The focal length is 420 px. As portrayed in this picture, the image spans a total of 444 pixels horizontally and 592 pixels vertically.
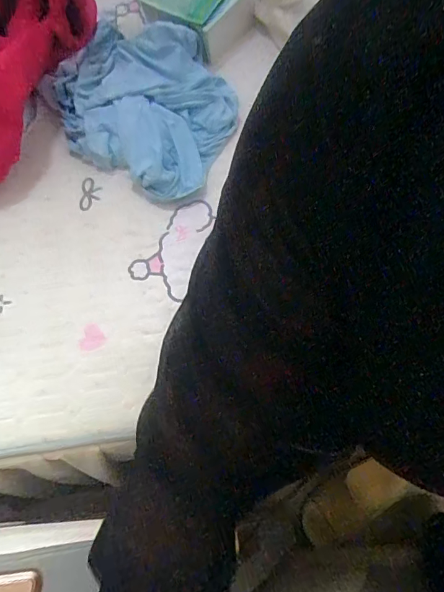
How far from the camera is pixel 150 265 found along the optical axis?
640 mm

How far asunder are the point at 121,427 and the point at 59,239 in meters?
0.307

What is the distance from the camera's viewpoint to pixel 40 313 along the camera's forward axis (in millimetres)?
636

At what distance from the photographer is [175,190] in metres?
0.666

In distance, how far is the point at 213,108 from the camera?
0.699 meters

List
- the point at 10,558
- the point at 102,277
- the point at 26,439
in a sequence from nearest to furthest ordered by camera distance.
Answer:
1. the point at 10,558
2. the point at 26,439
3. the point at 102,277

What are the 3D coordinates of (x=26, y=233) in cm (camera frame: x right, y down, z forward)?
(-31.1, -9.9, 67.4)

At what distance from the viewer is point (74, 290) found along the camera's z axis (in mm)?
637

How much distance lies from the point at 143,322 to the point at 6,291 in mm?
218

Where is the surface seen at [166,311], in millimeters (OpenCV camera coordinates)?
(-82, 22, 623)

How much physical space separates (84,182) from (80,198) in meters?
0.027

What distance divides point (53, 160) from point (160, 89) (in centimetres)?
21.1

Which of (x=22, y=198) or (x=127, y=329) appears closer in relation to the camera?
(x=127, y=329)

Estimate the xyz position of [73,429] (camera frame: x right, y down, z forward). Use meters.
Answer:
(-0.197, 0.177, 0.563)

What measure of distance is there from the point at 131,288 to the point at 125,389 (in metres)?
0.151

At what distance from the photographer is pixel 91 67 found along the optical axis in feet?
2.315

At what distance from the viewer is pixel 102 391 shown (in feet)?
1.918

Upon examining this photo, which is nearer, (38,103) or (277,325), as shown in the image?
(277,325)

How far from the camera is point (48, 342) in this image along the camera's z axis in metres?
0.620

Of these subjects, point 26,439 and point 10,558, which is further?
point 26,439

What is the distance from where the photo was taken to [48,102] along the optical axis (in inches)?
27.45

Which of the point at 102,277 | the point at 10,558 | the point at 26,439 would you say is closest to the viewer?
the point at 10,558

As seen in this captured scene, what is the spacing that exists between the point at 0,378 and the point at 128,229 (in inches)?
11.07
